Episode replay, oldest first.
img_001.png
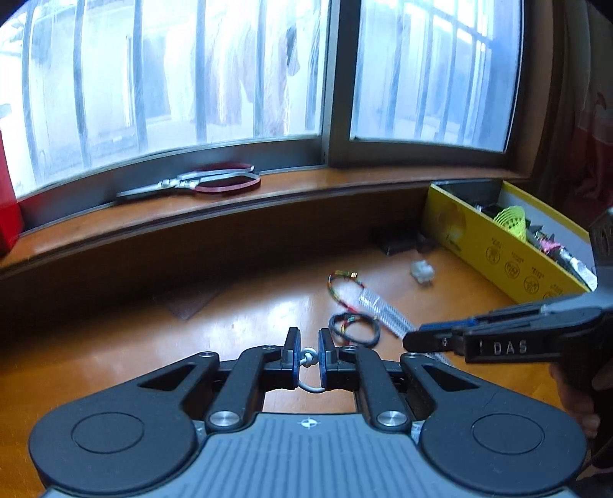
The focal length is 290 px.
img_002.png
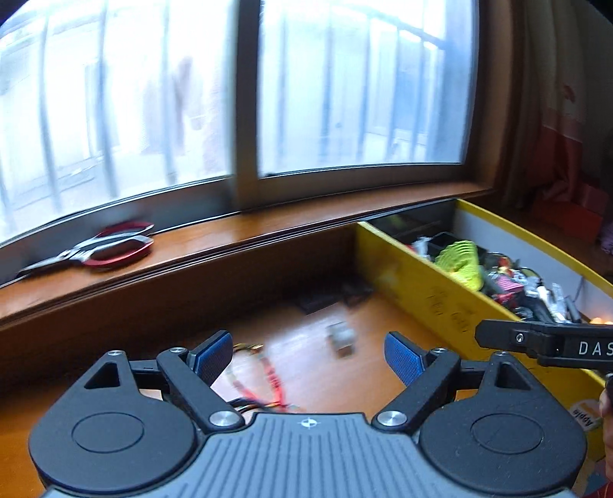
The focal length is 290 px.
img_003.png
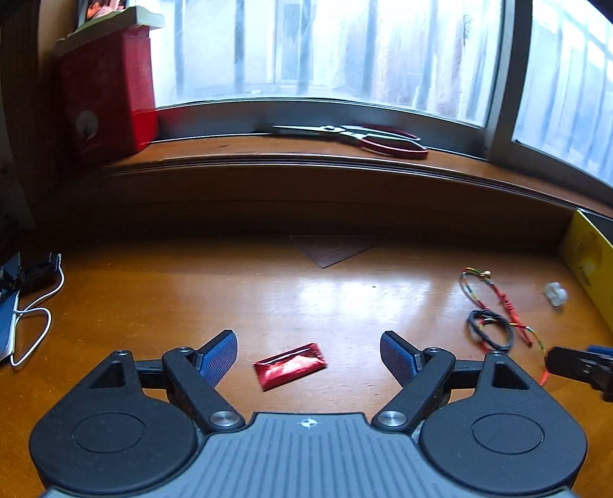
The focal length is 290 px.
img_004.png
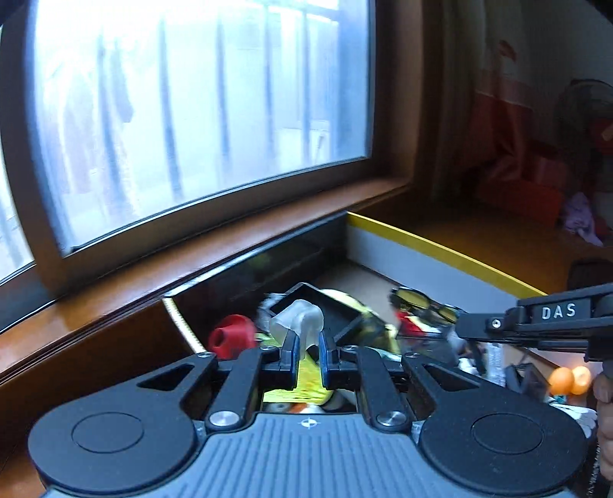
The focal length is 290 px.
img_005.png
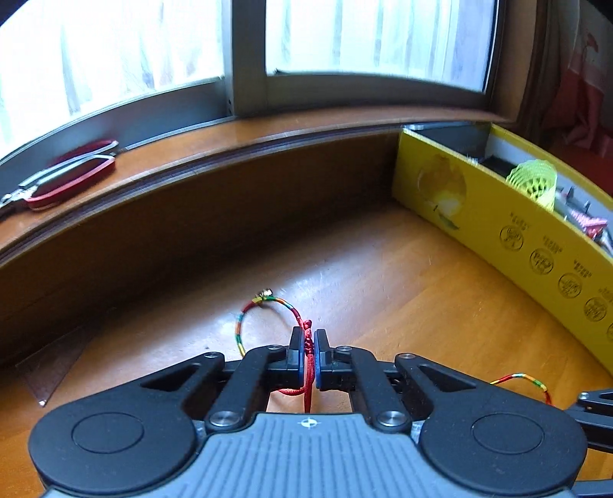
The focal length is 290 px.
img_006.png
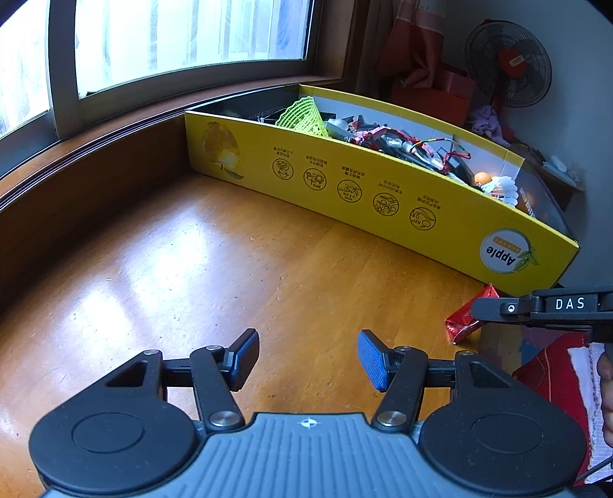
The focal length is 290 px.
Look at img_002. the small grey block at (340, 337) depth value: 33.3 centimetres
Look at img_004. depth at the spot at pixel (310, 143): 53.6 centimetres
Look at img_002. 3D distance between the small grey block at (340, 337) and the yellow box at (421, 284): 12.6 centimetres
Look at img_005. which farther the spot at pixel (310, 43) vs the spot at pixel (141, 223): the spot at pixel (310, 43)
